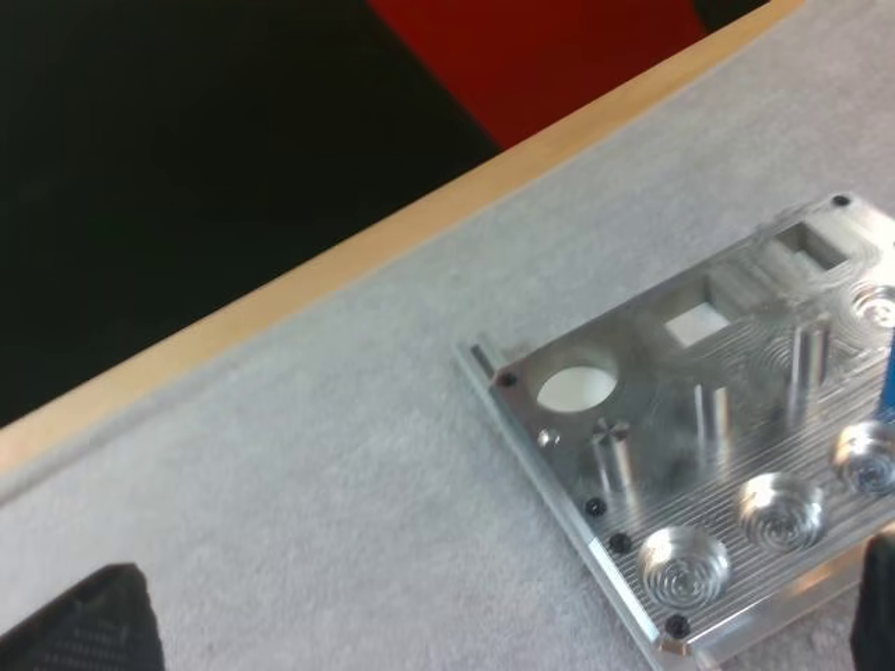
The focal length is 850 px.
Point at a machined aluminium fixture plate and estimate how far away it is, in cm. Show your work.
Position in the image: (697, 434)
Endpoints: (672, 279), (809, 610)
Size in pixels = sqrt((809 - 672)^2 + (610 - 279)^2) = 358 px
True size ≈ 18.5 cm
Depth = focal length * true size / size in pixels = 850 * 18.5 / 358 = 43.9 cm
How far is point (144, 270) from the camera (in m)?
0.896
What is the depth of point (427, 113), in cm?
96.2
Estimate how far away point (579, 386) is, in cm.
45.7
